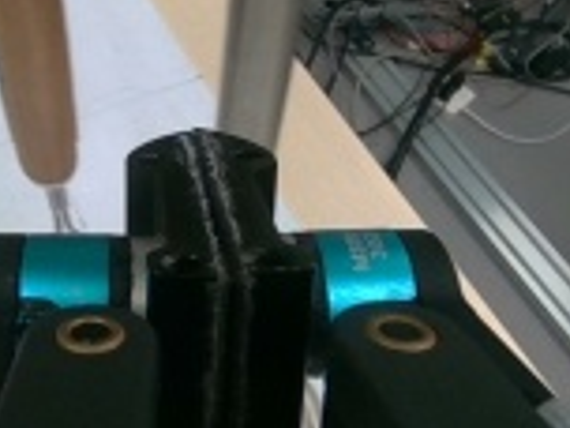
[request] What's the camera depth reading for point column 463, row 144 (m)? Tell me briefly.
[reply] From the lens, point column 463, row 144 is about 1.45 m away.
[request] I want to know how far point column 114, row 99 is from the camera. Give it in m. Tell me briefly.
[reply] The range from the camera to point column 114, row 99 is 0.59 m.
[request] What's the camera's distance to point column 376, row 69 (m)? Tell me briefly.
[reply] The estimated depth of point column 376, row 69 from the camera is 1.51 m.
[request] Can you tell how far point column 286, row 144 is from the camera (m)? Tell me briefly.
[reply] The distance between the lens and point column 286, row 144 is 0.60 m.
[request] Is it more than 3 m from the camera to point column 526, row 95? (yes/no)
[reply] no
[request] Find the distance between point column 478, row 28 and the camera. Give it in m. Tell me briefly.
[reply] Looking through the camera, point column 478, row 28 is about 1.58 m away.
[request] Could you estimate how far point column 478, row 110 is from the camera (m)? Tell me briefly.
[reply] The z-distance from the camera to point column 478, row 110 is 1.50 m.
